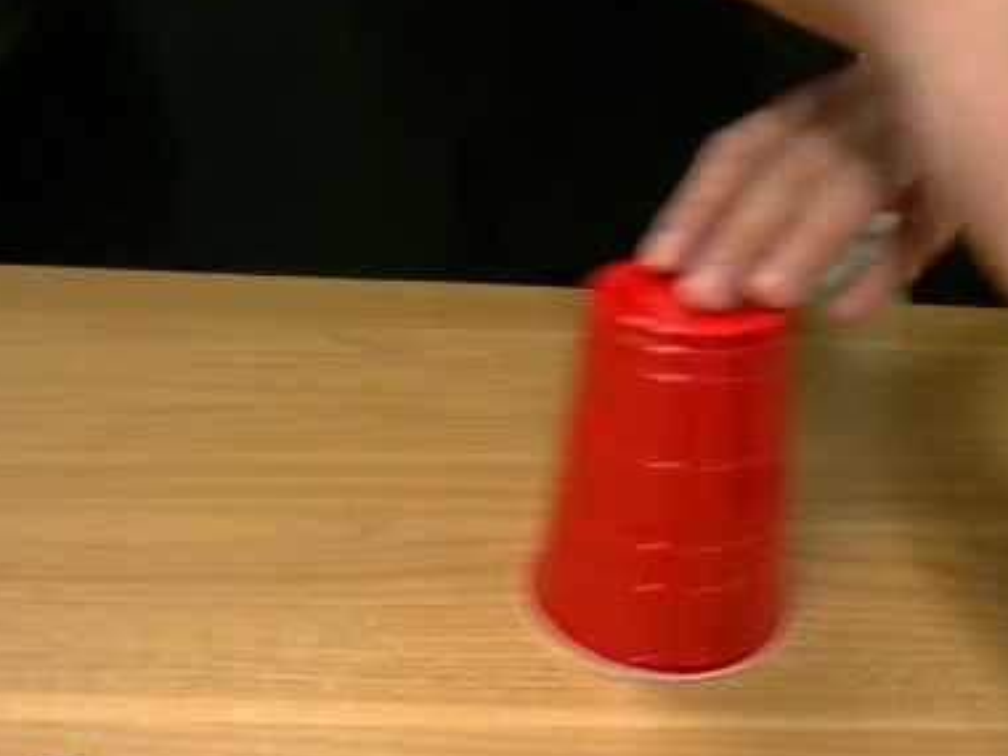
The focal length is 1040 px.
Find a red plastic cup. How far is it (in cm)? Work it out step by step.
Pixel: (659, 576)
Edge pixels: (643, 671), (711, 314)
Apparent size = √((711 − 643)² + (671 − 314)²) = 363 px
Actual size ≈ 11.6 cm
Depth = focal length × actual size ÷ apparent size = 1040 × 11.6 ÷ 363 = 33.2 cm
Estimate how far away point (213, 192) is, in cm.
65.2
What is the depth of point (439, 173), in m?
0.658
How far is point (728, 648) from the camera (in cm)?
33.8
